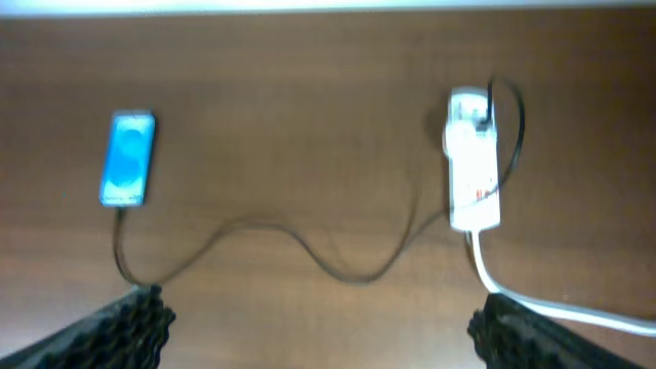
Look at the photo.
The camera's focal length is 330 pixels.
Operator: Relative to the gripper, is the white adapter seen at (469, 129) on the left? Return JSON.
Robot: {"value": false}
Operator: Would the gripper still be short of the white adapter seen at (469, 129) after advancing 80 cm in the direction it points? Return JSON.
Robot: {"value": false}
